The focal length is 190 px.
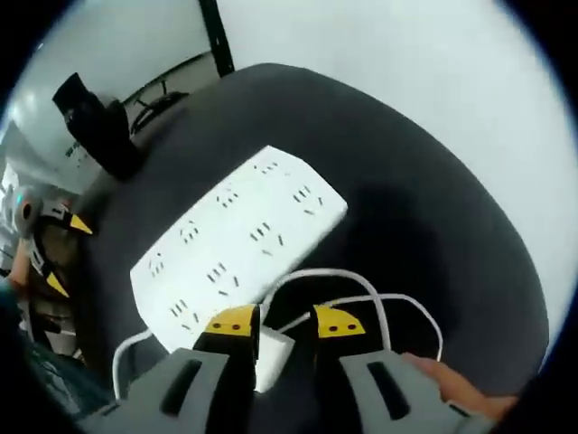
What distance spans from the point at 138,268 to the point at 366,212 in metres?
0.229

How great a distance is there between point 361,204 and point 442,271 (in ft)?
0.375

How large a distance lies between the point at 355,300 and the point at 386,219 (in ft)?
0.277

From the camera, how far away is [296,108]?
25.9 centimetres

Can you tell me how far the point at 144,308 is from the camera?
115mm

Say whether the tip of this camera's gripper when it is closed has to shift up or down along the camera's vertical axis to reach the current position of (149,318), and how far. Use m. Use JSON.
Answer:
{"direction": "down", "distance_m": 0.030}

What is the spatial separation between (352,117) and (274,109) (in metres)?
0.119

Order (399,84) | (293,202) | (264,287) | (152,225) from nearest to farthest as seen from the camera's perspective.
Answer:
(264,287)
(293,202)
(152,225)
(399,84)

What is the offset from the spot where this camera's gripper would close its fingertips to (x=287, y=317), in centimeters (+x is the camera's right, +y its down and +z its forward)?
(-1.2, 2.6, 1.2)

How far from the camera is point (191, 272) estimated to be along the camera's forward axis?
0.422 ft

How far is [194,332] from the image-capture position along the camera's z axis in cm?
11.1

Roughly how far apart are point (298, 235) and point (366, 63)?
1.038 feet

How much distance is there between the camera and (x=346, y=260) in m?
0.157

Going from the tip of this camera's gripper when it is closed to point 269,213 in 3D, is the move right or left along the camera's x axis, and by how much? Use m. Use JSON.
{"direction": "left", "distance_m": 0.026}

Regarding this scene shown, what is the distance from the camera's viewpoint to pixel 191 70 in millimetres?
493

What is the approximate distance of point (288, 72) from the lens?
1.084ft

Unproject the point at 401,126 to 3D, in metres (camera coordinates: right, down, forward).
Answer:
(0.175, -0.140, 0.234)

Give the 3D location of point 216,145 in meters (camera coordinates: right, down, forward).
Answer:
(-0.098, -0.098, 0.235)

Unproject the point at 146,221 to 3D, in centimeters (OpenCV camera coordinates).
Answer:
(-17.7, 0.5, 19.1)

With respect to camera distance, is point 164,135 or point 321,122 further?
point 164,135

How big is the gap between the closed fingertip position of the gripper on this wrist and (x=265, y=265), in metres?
0.035

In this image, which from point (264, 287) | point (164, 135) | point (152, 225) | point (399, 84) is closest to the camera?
point (264, 287)

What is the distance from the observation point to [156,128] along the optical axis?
11.25 inches

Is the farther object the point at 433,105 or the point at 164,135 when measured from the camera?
the point at 164,135

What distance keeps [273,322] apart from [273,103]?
300 millimetres

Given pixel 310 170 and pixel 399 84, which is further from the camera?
pixel 399 84

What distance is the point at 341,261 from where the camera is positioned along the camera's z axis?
0.157 m
